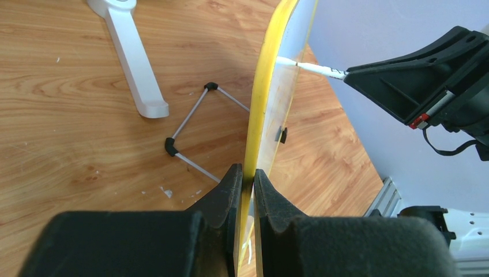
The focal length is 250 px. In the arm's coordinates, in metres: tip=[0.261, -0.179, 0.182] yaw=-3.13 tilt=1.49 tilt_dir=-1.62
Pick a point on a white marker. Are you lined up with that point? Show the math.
White marker: at (330, 72)
Going straight down, the gripper lands at: (148, 229)
Gap right in the picture ~ 0.101 m
Gap up in the picture ~ 0.152 m
Picture right, in the arm's axes = (cos(yaw), sin(yaw)) = (cos(-3.13), sin(-3.13)) = (-1.000, -0.012)
Picture up, in the arm's axes = (-sin(yaw), cos(yaw)) = (0.012, -1.000)
Move = gap right * picture right + gap up * picture up = 0.101 * (-1.000, -0.012) + 0.152 * (0.012, -1.000) = (-0.099, -0.153) m
Target = tip + move = (0.261, -0.179) + (-0.099, -0.153) = (0.162, -0.332) m
Distance to move = sqrt((-0.099)**2 + (-0.153)**2) = 0.182 m
Lined up (within 0.02 m)? 0.182 >= 0.02, so no
